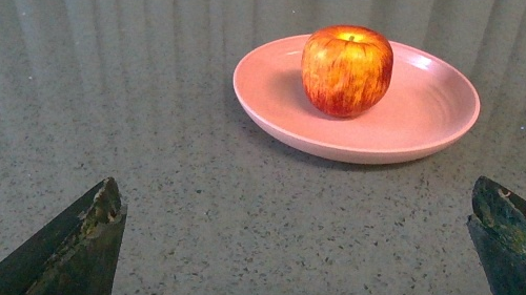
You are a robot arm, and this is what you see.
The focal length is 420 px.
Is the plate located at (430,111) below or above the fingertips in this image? above
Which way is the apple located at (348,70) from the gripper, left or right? right
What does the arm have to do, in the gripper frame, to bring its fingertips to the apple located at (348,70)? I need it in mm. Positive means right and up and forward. (+60, -63, +186)
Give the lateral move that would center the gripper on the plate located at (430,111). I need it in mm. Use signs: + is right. +136
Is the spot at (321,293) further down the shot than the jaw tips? yes
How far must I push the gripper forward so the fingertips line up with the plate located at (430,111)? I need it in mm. 208
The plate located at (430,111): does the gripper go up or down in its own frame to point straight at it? down
